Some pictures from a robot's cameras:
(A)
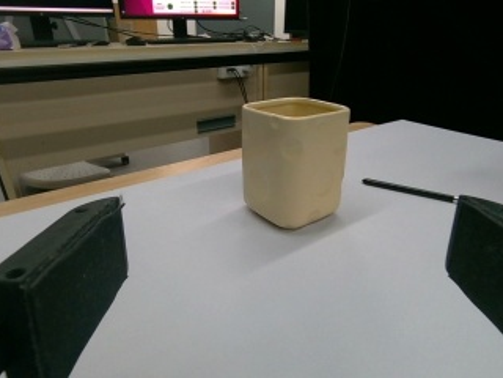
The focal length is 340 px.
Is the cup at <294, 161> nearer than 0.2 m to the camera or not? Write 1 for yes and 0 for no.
0

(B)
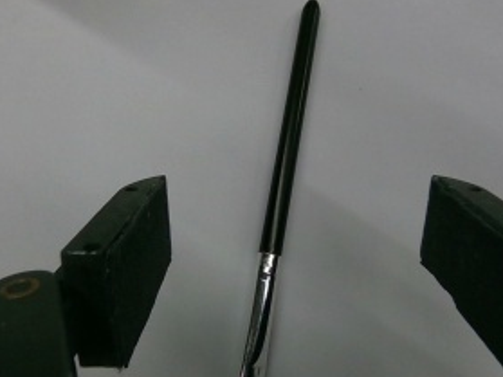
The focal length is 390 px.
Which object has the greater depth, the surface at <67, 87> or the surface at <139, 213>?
the surface at <67, 87>

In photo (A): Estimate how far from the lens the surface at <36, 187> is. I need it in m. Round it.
around 1.79 m

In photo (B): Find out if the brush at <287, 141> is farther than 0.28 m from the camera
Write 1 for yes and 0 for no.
0

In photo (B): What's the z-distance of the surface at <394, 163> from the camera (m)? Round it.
around 0.14 m

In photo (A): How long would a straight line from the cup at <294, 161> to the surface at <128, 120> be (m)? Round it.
around 1.30 m

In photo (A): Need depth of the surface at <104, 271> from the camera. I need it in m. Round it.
around 0.08 m

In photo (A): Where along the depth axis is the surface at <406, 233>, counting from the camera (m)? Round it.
around 0.32 m

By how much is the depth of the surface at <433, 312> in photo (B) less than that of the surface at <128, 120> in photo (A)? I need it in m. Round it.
1.31 m

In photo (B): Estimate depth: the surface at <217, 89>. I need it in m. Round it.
around 0.15 m

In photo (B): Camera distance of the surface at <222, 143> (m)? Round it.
around 0.14 m

